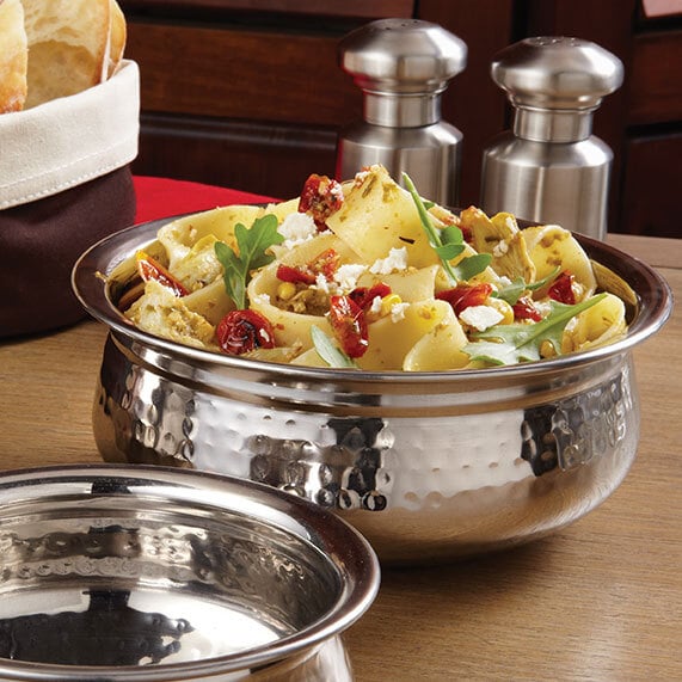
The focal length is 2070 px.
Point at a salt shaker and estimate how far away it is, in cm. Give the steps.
Location: (553, 135)
Edges: (548, 221), (558, 37)
Span in pixels = √((558 − 548)² + (221 − 37)²) = 184 px
Actual span ≈ 6.8 cm
Depth = focal length × actual span / span in pixels = 2070 × 6.8 / 184 = 76.5 cm
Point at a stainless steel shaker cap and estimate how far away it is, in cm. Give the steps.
Location: (557, 73)
Edges: (491, 71), (622, 75)
Span in pixels = √((622 − 491)² + (75 − 71)²) = 131 px
Actual span ≈ 4.7 cm
Depth = focal length × actual span / span in pixels = 2070 × 4.7 / 131 = 74.3 cm
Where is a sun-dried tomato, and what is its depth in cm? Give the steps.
Location: (349, 325)
Edges: (338, 296), (360, 356)
Span in pixels = √((360 − 338)² + (356 − 296)²) = 64 px
Actual span ≈ 1.6 cm
Depth = focal length × actual span / span in pixels = 2070 × 1.6 / 64 = 51.8 cm
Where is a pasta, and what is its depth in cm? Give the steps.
Location: (374, 283)
Edges: (141, 272), (621, 301)
Span in pixels = √((621 − 141)² + (301 − 272)²) = 481 px
Actual span ≈ 12.8 cm
Depth = focal length × actual span / span in pixels = 2070 × 12.8 / 481 = 55.1 cm
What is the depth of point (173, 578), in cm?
45.7
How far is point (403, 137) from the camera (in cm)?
77.0
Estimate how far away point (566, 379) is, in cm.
51.5
